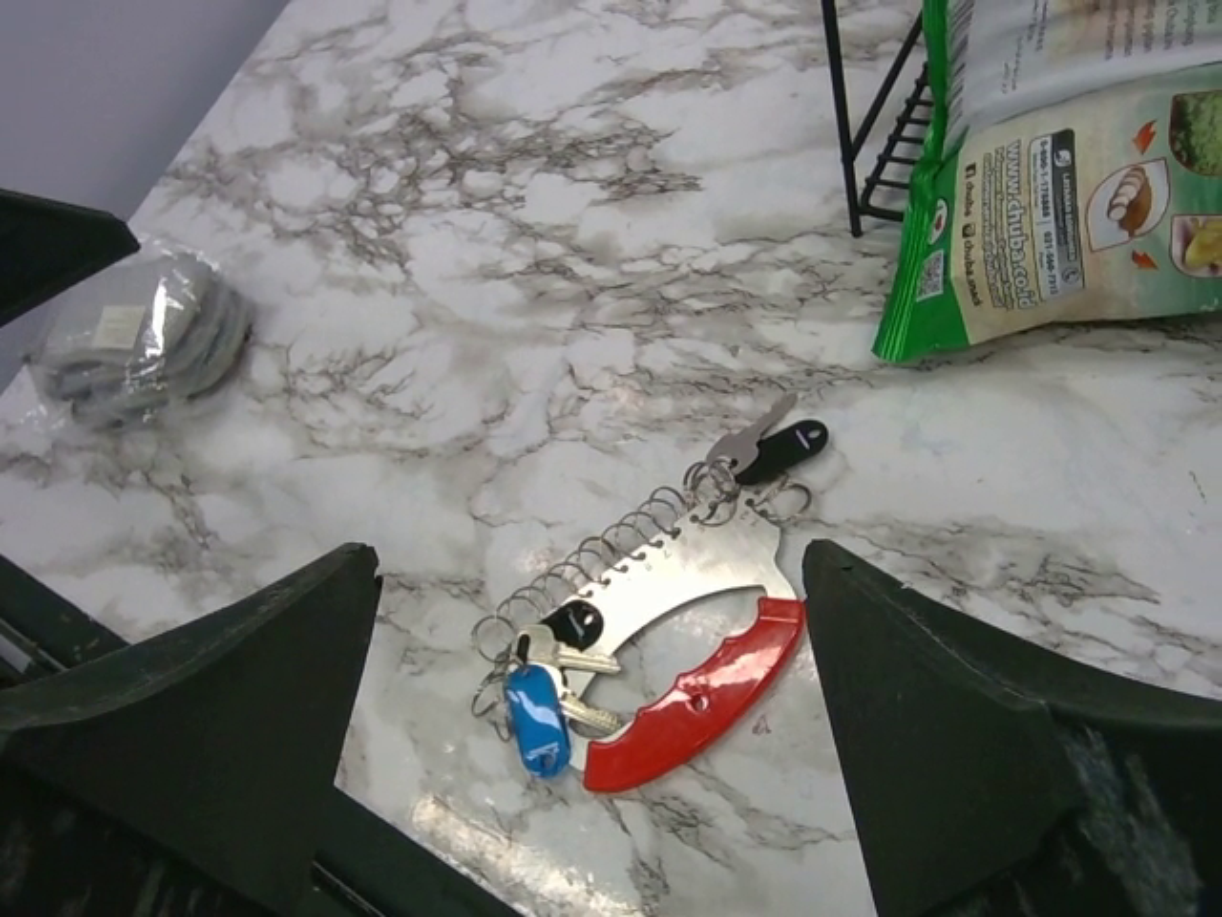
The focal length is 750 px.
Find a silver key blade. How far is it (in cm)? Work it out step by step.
Position in the image: (739, 447)
Opposite edges: (729, 457), (793, 393)
Size in the image = √((793 - 729)² + (457 - 393)²) = 91 px
Physical size ≈ 4.4 cm
Distance = focal length · physical size / size in the image = 750 · 4.4 / 91 = 36.3 cm
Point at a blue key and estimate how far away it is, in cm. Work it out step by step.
Position in the image: (541, 730)
Opposite edges: (524, 665), (551, 776)
Size in the image = √((551 - 524)² + (776 - 665)²) = 114 px
Physical size ≈ 4.9 cm
Distance = focal length · physical size / size in the image = 750 · 4.9 / 114 = 32.2 cm
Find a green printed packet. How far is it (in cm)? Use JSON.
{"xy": [1066, 199], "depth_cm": 27.2}
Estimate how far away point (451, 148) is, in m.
0.55
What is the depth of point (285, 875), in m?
0.11
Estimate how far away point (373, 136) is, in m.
0.59
